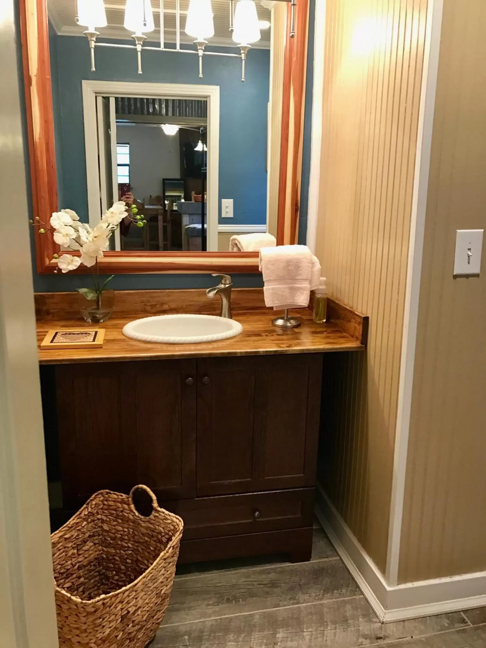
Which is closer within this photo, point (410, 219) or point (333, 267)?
point (410, 219)

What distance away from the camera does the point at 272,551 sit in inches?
75.0

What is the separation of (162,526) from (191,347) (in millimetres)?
541

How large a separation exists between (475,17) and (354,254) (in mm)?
753

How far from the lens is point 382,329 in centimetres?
165

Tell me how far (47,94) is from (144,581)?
1.63m

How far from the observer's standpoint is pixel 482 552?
173cm

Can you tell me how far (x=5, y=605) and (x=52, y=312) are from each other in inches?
63.5

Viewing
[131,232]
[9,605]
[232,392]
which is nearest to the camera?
[9,605]

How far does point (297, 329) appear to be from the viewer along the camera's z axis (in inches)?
75.9

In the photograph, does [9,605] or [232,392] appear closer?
[9,605]

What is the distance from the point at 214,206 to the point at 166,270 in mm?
314

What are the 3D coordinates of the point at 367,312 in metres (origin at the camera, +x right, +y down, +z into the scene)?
(0.41, -0.04, 1.76)

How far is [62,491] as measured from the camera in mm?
1774

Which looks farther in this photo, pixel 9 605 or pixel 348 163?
pixel 348 163

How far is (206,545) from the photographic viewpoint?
1.84m

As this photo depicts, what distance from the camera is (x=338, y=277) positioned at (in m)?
2.00

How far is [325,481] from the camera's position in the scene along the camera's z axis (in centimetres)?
222

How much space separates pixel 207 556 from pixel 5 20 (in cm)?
173

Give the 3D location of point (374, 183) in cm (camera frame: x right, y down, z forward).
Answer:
(41, -44, 167)

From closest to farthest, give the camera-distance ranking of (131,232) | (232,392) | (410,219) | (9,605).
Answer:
(9,605)
(410,219)
(232,392)
(131,232)

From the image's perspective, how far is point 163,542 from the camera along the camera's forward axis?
5.26 feet

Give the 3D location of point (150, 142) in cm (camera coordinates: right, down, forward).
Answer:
(-34, -67, 199)
